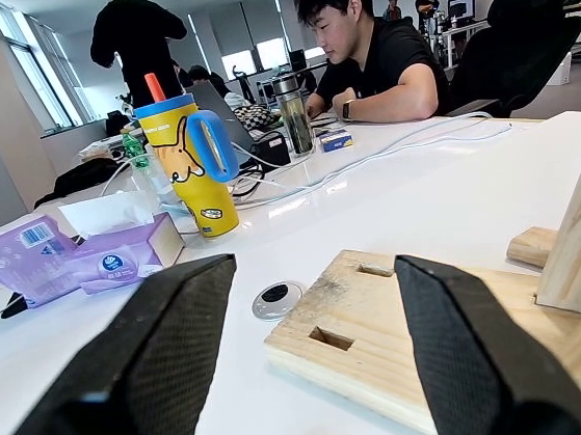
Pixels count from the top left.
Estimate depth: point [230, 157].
46.0 centimetres

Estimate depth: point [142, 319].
6.1 centimetres

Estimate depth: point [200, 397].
7.3 centimetres

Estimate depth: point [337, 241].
39.8 centimetres

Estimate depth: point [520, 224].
31.9 centimetres

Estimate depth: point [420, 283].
7.7 centimetres

